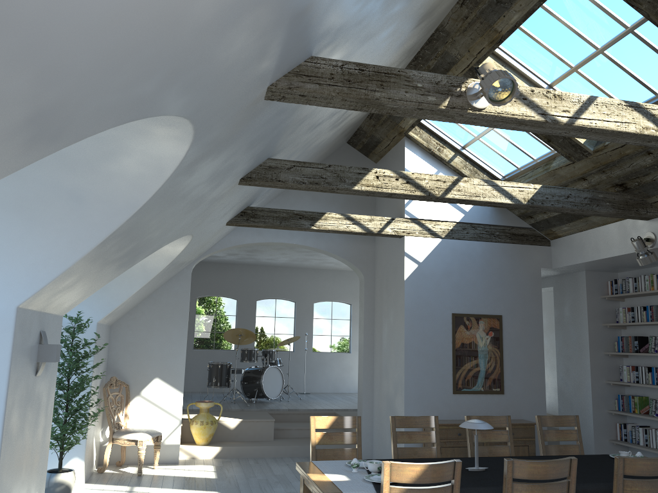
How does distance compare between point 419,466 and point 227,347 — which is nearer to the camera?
point 419,466

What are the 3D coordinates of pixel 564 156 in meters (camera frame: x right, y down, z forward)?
(2.63, -1.00, 6.36)

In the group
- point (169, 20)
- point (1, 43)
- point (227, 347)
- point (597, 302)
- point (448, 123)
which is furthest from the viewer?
point (227, 347)

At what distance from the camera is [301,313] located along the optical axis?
13.6 metres

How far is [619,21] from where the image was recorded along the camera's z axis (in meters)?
4.87

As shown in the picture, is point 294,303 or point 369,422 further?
point 294,303

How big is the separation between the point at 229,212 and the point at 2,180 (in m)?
3.21

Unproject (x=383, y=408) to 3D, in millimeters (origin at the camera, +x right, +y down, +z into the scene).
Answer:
(763, 2280, 8006)

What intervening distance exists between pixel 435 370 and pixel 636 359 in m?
2.88

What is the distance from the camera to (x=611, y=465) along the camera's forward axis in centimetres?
450

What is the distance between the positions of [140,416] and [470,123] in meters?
6.08

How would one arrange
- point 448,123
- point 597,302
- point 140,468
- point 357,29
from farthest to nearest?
point 597,302, point 448,123, point 140,468, point 357,29

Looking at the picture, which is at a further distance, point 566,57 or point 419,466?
point 566,57

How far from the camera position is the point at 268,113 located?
3879mm

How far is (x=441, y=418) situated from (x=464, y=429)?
38 cm

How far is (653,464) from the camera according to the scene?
346cm

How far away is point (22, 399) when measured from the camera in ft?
12.5

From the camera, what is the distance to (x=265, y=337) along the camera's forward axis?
13.4m

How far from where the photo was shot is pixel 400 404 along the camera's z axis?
7394 mm

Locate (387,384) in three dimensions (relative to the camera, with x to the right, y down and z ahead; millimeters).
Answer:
(808, 1916, 7920)

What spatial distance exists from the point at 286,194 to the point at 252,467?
389 cm

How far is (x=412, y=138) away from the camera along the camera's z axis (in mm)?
7802

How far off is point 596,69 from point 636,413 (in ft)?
15.4
